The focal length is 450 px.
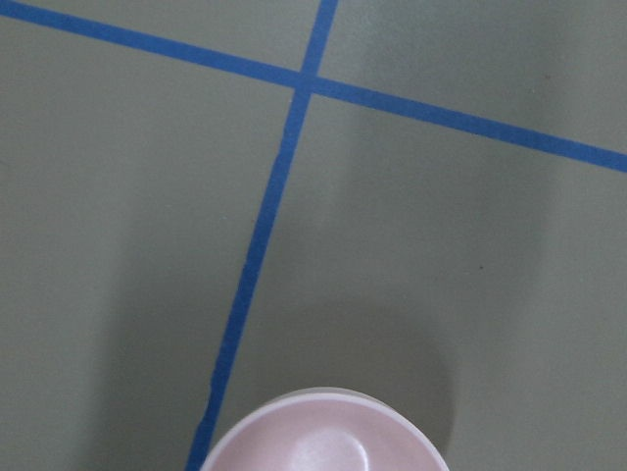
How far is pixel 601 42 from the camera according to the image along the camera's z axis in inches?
10.64

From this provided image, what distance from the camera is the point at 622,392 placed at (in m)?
0.27

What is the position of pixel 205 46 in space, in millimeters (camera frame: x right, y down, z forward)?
(-66, -113, 273)

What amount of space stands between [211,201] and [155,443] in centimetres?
15.0

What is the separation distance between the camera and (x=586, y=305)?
0.27m

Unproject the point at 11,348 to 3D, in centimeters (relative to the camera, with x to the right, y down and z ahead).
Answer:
(-18.5, 7.0, 27.6)

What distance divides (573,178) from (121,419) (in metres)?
0.31

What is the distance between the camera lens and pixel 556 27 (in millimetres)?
271

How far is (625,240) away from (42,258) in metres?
0.35

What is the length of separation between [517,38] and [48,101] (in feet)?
0.94

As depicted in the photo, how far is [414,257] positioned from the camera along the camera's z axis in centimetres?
27.2

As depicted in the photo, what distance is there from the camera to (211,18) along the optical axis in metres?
0.27

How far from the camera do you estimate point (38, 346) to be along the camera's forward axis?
10.84 inches

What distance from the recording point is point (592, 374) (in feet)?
0.89

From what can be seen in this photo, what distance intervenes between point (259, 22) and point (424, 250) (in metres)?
0.17

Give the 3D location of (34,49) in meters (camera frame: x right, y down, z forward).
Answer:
(-0.170, -0.113, 0.275)

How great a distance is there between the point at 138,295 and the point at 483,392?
0.22 metres

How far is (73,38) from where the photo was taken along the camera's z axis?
0.901ft
